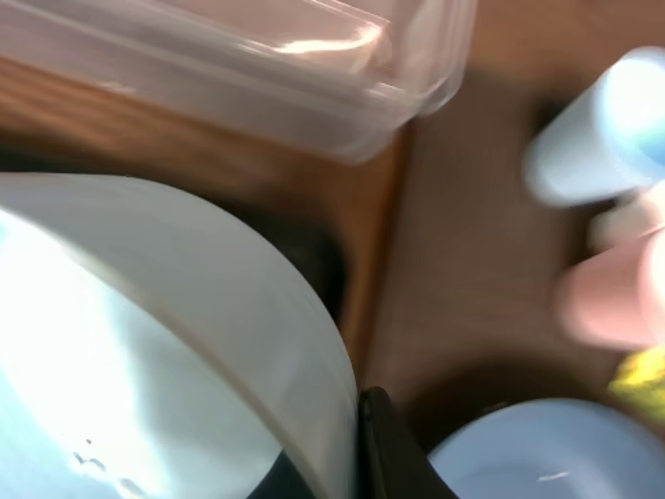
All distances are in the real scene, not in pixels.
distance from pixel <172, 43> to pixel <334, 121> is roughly 8.7 cm
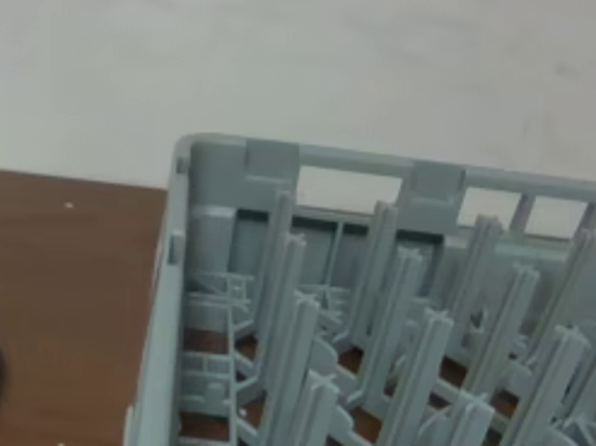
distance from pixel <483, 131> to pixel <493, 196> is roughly 10.1 cm
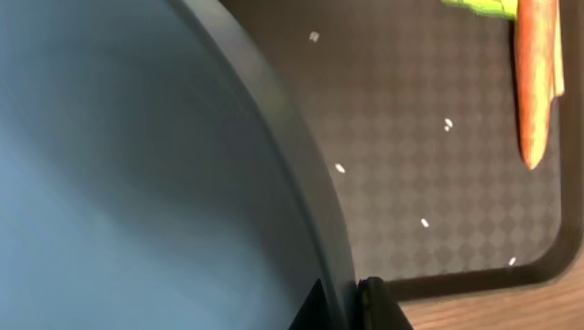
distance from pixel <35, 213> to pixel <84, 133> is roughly 3.0 cm
